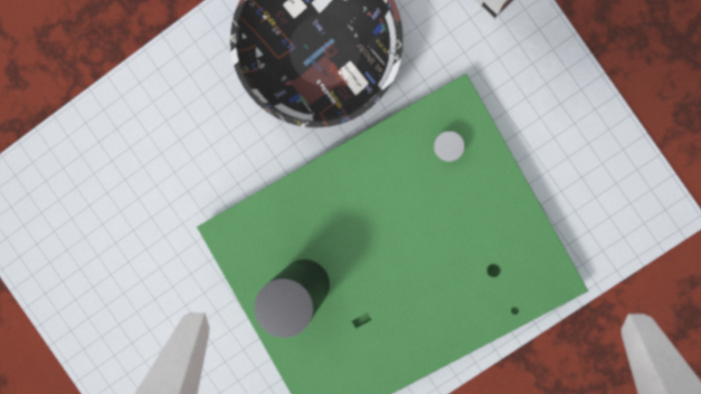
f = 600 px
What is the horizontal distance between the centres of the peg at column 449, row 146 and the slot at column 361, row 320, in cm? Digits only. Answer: 10.2
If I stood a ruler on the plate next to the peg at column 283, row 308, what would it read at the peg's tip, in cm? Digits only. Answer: 5.0
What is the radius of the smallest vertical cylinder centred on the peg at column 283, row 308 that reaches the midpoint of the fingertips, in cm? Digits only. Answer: 7.0
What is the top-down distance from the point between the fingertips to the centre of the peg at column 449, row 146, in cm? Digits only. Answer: 4.2
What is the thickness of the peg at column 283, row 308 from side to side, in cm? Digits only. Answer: 2.7
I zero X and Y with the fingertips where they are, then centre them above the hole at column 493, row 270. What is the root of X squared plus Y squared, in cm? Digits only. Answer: 4.5
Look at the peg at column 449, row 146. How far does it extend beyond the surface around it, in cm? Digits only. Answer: 1.1
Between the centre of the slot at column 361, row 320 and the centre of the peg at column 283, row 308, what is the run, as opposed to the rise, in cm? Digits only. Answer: 3.6
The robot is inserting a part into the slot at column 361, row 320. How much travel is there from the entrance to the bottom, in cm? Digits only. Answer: 0.5
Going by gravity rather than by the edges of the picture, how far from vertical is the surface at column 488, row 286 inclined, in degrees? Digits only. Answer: 90
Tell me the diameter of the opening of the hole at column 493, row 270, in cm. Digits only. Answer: 0.7
